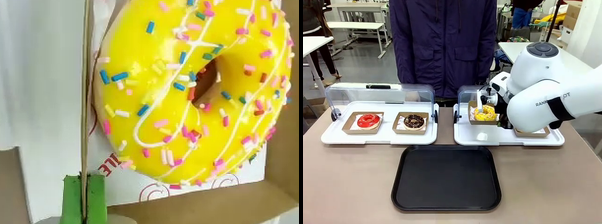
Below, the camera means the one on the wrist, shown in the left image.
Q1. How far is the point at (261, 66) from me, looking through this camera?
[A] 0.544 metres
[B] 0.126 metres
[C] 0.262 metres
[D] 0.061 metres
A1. B

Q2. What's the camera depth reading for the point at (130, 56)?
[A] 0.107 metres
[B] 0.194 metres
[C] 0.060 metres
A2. A

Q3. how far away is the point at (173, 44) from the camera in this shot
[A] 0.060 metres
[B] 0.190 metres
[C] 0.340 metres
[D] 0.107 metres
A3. D

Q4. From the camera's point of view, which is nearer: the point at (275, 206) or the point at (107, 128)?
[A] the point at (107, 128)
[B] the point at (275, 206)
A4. A

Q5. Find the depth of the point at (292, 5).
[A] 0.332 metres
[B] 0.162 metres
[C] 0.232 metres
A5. B

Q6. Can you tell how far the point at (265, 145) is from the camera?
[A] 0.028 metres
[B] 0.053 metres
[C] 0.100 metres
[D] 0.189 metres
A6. D

